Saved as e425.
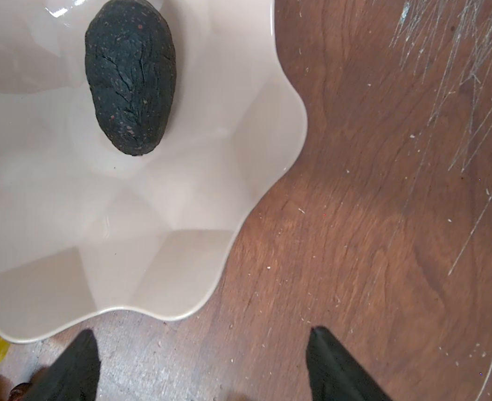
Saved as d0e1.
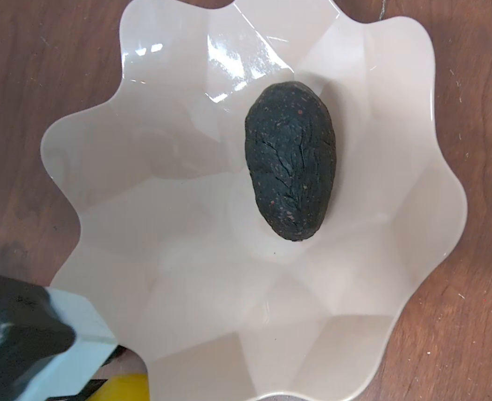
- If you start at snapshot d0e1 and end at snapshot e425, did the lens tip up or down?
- down
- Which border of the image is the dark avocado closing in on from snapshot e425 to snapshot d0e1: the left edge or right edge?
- right edge
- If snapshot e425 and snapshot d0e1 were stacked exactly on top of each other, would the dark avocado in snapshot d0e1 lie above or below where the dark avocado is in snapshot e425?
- below
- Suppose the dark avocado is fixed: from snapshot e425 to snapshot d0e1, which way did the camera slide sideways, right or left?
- left
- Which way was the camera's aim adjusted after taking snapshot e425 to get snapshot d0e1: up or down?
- up
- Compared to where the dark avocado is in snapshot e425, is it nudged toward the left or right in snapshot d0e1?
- right
